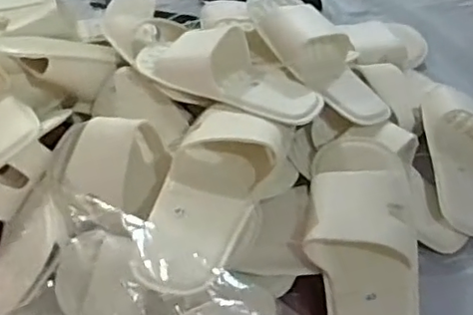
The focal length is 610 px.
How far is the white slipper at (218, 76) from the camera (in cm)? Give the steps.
Edge pixels: (138, 54), (324, 105)
Physical span across the view: about 22.9 cm
Span in pixels = sqrt((324 - 138)^2 + (105 - 54)^2) = 193 px
Distance = focal length * physical span / span in pixels = 610 * 22.9 / 193 = 72.4 cm
